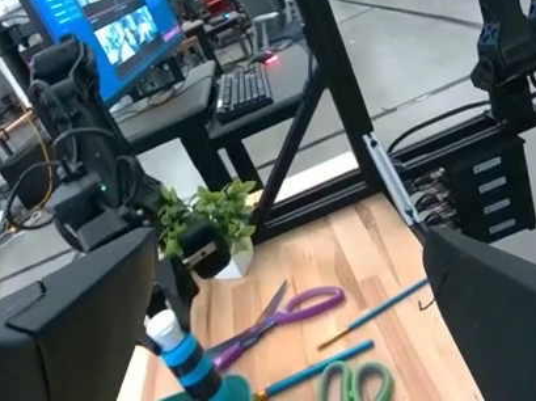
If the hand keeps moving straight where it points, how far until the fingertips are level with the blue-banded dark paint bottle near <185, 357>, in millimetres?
Around 192 mm forward.
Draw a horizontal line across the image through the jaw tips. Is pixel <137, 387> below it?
Yes.
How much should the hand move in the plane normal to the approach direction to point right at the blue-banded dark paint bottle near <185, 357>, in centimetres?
Move 7.0 cm to the left and 22.2 cm down.
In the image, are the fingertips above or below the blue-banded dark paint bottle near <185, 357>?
The fingertips appear above the blue-banded dark paint bottle near <185, 357> in the image.
